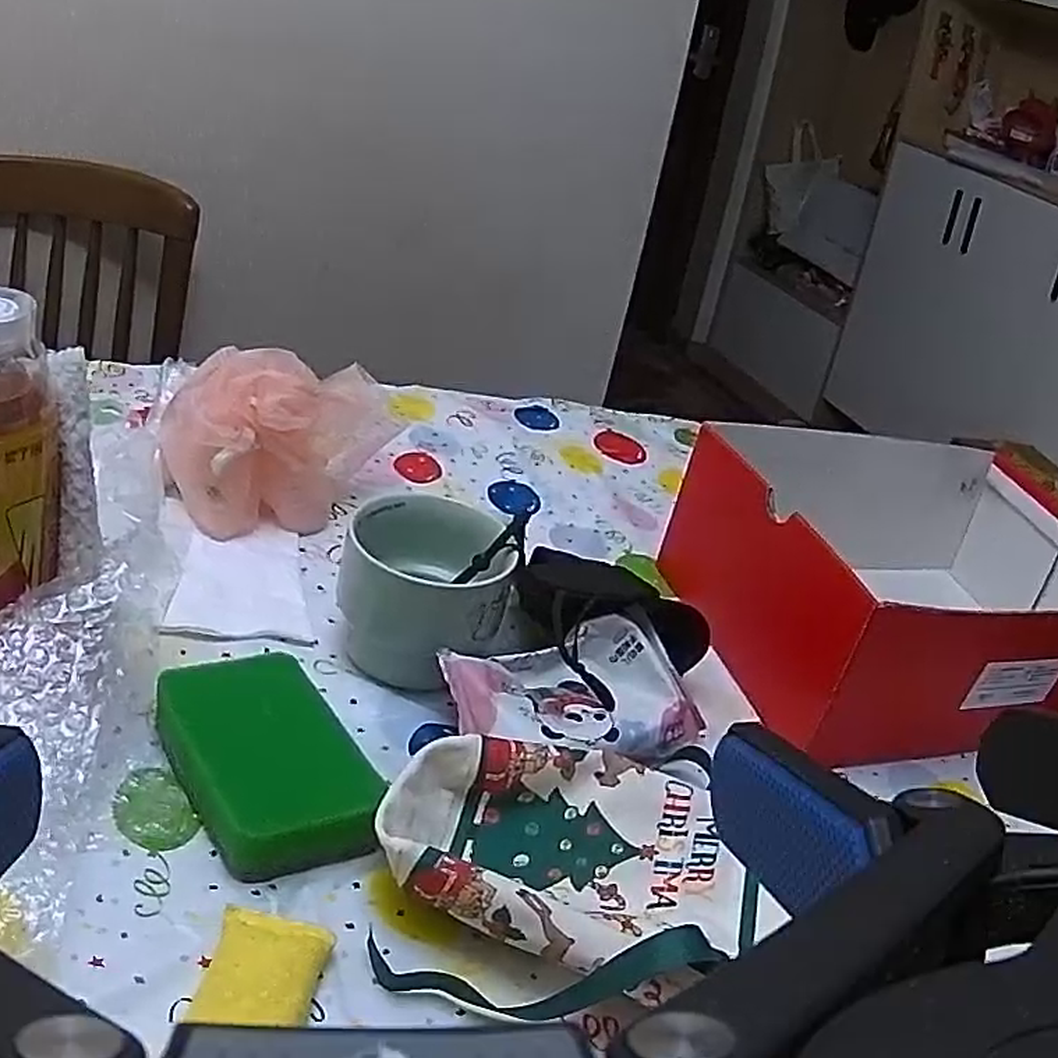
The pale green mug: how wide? 8.2cm
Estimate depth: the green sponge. 40.3cm
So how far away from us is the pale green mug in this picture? 47.6cm
